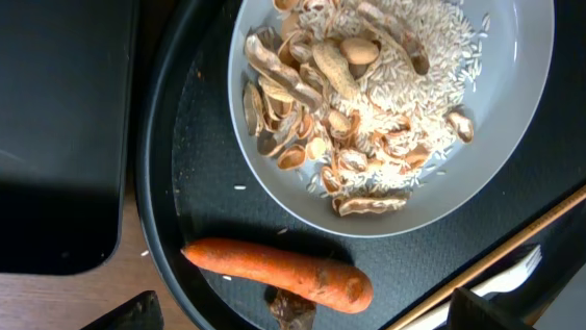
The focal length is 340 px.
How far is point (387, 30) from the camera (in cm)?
16.9
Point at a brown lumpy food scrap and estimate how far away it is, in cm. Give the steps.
Location: (291, 308)
Edge pixels: (268, 306), (312, 324)
Size in the image = sqrt((312 - 268)^2 + (324 - 306)^2) = 48 px
Real size ≈ 3.4 cm
Depth = focal length * real size / size in the image = 340 * 3.4 / 48 = 24.1 cm
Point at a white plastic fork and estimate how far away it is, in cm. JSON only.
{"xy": [507, 281], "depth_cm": 29.1}
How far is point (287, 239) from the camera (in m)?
0.229
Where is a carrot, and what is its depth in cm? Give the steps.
Location: (326, 281)
Edge pixels: (192, 241), (371, 296)
Size in the image = sqrt((371 - 192)^2 + (296 - 241)^2) = 187 px
Real size ≈ 12.4 cm
Depth = focal length * real size / size in the image = 340 * 12.4 / 187 = 22.5 cm
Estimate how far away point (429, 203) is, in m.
0.232
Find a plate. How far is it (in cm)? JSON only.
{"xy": [502, 103], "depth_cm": 21.3}
